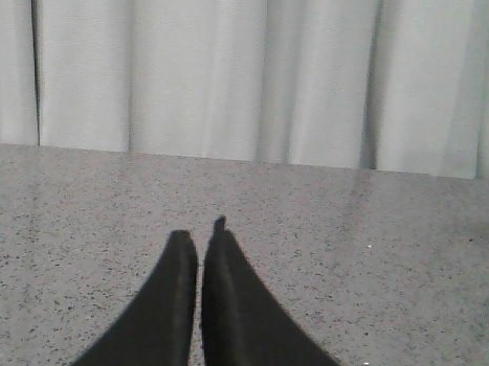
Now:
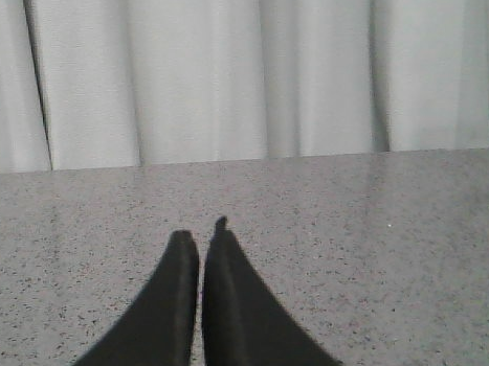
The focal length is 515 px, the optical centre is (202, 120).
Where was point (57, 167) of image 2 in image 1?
[44, 143]
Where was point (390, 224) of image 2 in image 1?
[370, 245]
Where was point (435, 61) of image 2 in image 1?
[432, 87]
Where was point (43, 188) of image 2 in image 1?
[28, 163]
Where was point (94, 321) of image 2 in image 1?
[70, 308]
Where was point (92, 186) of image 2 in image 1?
[78, 168]
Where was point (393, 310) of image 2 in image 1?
[366, 333]
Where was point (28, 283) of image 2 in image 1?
[6, 260]
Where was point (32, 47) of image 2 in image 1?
[35, 19]
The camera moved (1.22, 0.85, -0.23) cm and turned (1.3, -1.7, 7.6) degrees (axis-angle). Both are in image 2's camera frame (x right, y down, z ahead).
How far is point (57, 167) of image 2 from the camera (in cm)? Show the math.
Match in image 1: (44, 143)
Lens distortion: small
With the camera's turn undone = (44, 143) rotated by (-1.3, 1.7, -7.6) degrees = (65, 174)
Parallax in x = 65 − 57 = 8 px, too small to triangulate
Depth by eye ≈ 63.4 cm
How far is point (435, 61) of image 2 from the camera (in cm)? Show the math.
Match in image 1: (432, 87)
Lens distortion: small
With the camera's turn undone = (432, 87) rotated by (-1.3, 1.7, -7.6) degrees = (444, 67)
Parallax in x = 444 − 435 = 9 px, too small to triangulate
Depth by eye ≈ 63.0 cm
